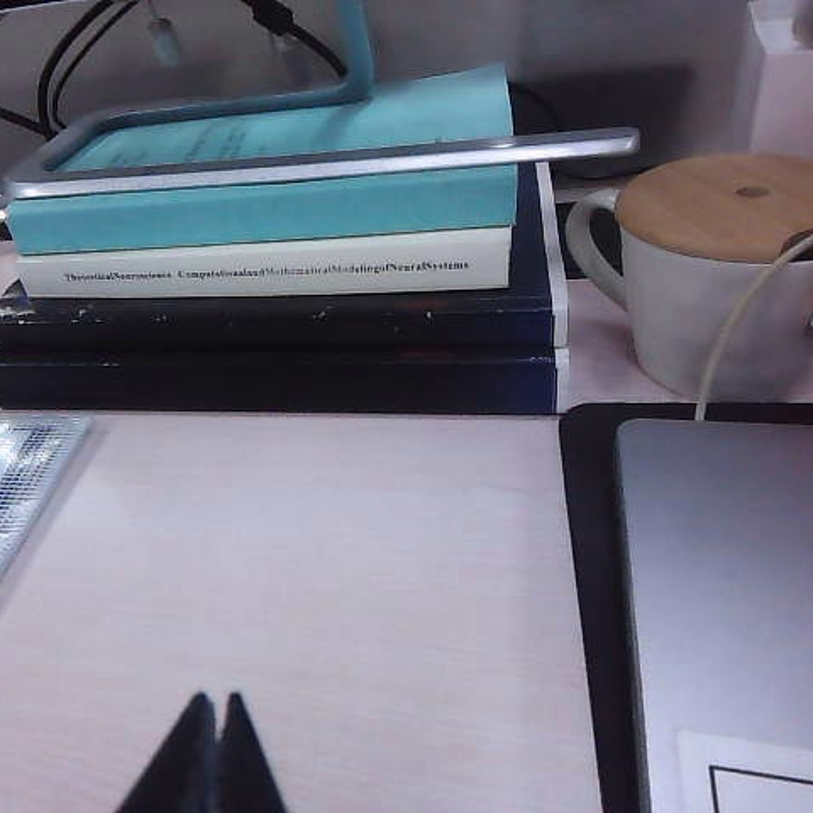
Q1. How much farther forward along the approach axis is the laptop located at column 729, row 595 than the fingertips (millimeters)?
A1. ~105 mm

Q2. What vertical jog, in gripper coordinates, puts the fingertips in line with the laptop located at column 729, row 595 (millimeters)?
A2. Down: 85 mm

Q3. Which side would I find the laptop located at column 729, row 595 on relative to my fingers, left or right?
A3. Right

